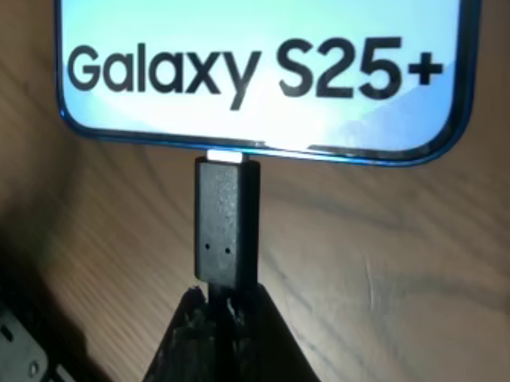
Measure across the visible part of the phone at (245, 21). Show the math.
Real size ≈ 7.4 cm
Endpoints: (55, 21), (477, 21)
Apparent size = 477 − 55 = 422 px
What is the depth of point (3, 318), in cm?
35.8
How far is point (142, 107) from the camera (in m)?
0.091
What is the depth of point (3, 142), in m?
0.424
